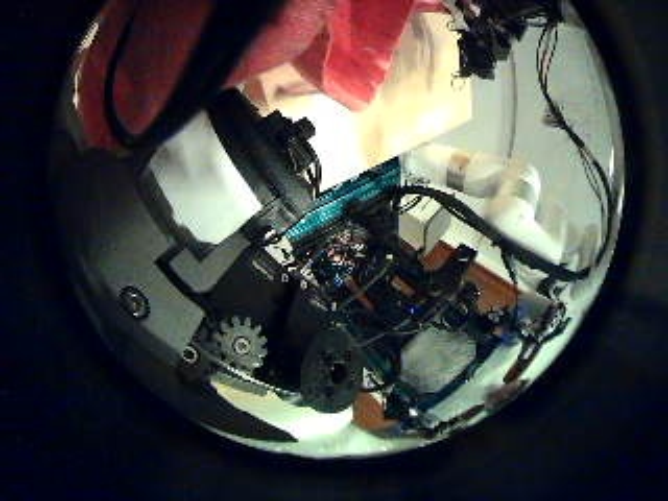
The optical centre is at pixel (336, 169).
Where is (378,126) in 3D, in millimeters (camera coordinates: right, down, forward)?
(77, -78, 277)

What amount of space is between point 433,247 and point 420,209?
52.5 cm

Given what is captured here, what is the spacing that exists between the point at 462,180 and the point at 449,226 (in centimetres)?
131.9

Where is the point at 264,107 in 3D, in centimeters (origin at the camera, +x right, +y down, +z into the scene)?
(-9.1, -7.8, 18.1)

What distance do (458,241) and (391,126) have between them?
1.510m

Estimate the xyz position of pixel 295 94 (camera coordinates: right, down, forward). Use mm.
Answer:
(-55, -99, 195)

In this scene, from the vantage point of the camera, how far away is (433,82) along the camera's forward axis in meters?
0.320

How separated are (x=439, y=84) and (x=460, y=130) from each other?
2.595 feet

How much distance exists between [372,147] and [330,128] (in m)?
0.092

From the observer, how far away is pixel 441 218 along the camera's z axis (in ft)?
3.436

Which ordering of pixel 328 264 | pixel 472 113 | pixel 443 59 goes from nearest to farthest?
pixel 443 59
pixel 328 264
pixel 472 113

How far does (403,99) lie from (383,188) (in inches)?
8.90

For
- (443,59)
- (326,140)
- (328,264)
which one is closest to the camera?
(326,140)

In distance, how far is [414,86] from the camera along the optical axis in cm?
29.2

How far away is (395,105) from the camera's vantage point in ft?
0.926

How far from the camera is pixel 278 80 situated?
178mm

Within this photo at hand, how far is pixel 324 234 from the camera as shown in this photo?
357 mm

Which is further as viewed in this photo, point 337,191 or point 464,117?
point 464,117

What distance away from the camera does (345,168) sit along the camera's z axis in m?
0.269

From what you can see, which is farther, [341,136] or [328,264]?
[328,264]

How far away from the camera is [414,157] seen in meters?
0.371

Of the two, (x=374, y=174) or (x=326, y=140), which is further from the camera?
(x=374, y=174)

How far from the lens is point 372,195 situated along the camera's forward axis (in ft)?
1.296
